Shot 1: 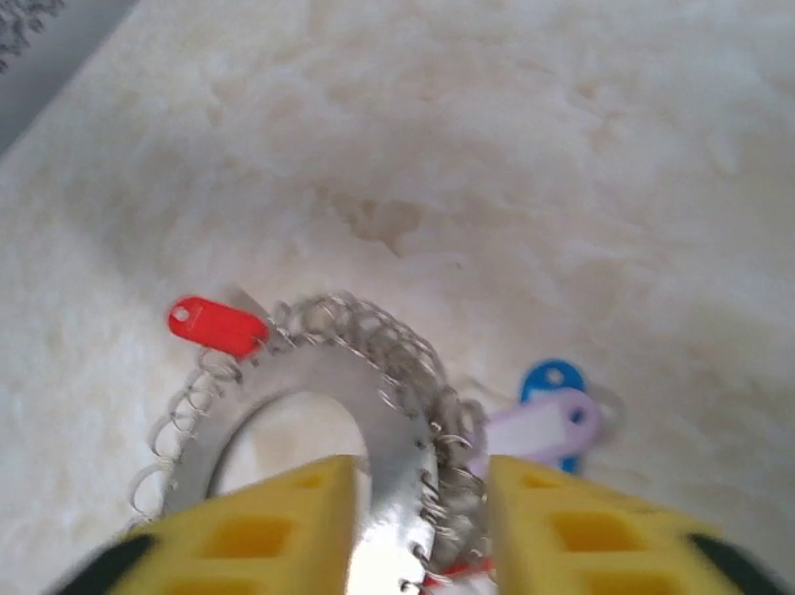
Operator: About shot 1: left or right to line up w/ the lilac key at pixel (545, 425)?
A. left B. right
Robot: B
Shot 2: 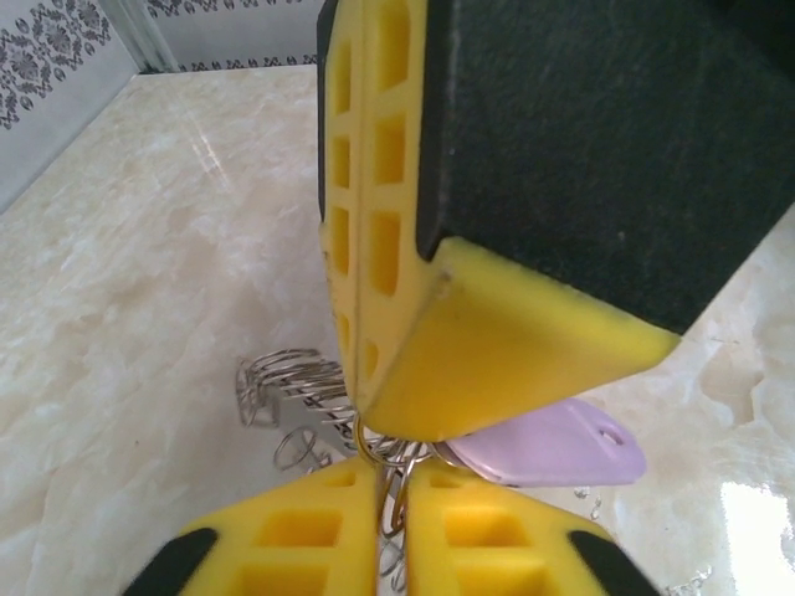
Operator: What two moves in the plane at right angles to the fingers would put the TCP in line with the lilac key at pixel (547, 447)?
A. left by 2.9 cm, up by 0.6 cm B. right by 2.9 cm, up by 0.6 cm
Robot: B
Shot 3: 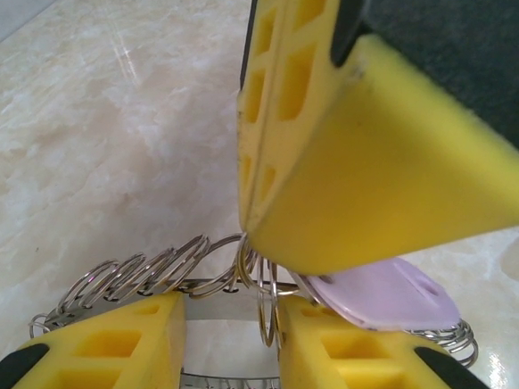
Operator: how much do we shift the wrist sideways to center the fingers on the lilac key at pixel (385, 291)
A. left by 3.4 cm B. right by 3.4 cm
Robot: B
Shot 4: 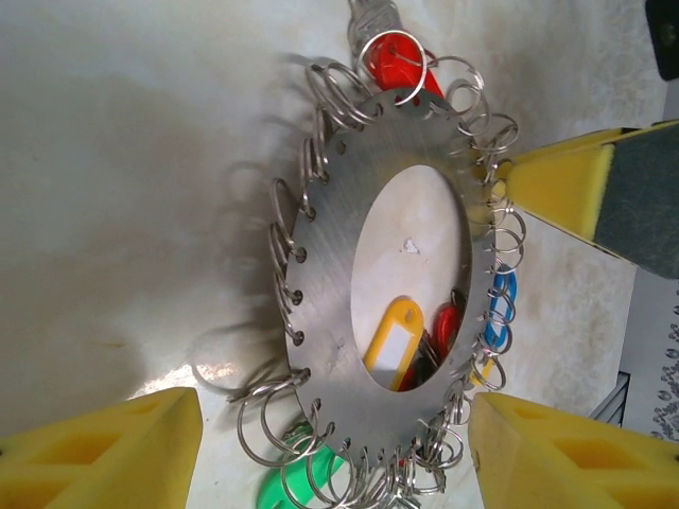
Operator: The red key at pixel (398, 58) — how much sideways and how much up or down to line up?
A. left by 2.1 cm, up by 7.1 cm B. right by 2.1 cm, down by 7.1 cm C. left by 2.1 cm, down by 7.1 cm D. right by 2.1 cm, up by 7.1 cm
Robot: D
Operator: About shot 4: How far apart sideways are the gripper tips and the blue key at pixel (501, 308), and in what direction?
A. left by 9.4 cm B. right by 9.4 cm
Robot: B
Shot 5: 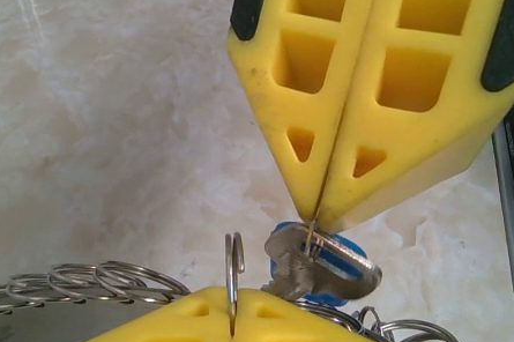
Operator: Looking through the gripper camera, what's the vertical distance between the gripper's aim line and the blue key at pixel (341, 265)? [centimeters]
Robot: up by 0.7 cm
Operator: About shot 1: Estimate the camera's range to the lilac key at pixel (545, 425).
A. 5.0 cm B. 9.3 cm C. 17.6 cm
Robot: C
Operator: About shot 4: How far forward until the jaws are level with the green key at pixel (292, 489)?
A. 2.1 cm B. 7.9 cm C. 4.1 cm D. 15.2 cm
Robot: A
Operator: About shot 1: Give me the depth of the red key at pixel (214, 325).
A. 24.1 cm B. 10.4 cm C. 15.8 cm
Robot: A
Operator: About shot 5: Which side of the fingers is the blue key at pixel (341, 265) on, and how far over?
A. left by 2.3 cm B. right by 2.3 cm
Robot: B
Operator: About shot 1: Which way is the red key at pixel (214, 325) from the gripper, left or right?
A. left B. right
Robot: A
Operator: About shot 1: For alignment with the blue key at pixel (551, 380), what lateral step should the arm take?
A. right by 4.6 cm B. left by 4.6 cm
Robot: A
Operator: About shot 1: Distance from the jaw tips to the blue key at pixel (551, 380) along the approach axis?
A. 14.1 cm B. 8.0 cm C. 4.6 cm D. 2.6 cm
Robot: B
